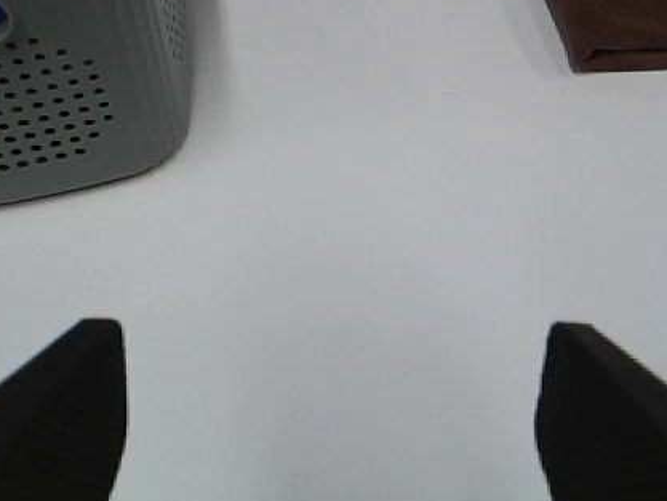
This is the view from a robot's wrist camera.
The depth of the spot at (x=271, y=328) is 41.2 cm.
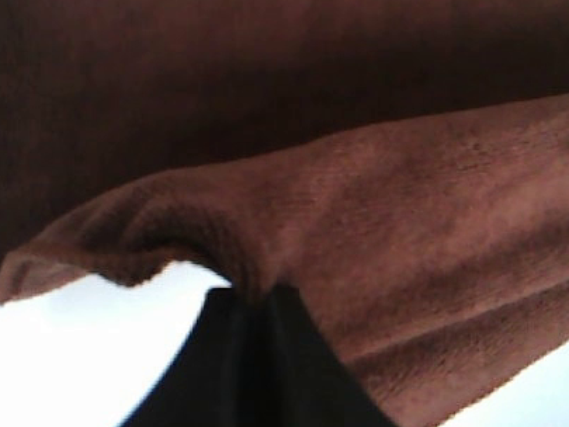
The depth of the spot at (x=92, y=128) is 18.1 cm.
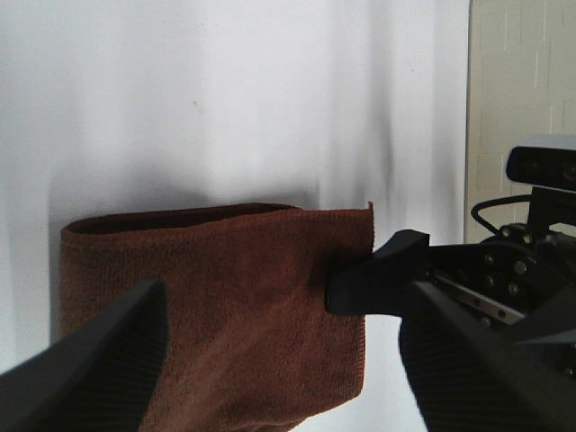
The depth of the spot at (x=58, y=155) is 17.0 cm.
